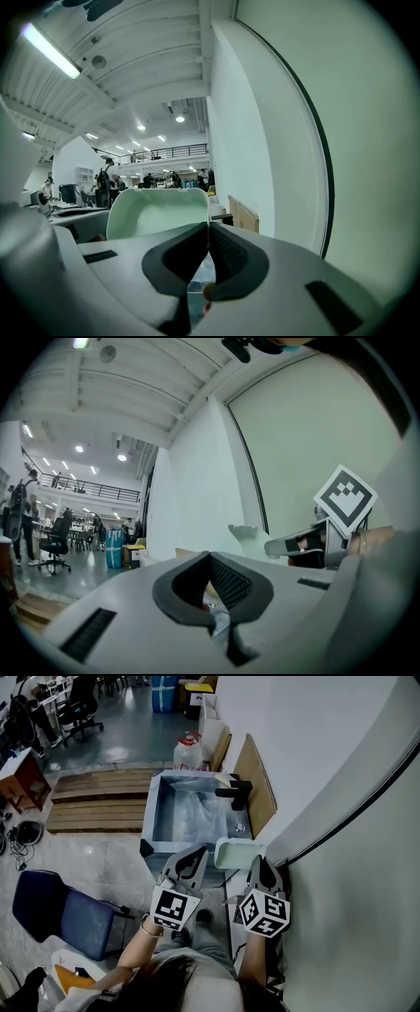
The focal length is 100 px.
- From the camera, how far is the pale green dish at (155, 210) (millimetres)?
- approx. 136 mm
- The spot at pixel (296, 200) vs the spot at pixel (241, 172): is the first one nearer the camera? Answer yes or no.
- yes
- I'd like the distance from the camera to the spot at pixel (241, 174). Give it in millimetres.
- approx. 552 mm
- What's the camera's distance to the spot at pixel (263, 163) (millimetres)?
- approx. 283 mm
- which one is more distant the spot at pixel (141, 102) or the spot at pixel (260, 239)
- the spot at pixel (141, 102)
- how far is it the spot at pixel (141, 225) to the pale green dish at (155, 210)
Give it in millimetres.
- approx. 34 mm
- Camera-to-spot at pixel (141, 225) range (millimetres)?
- approx. 126 mm
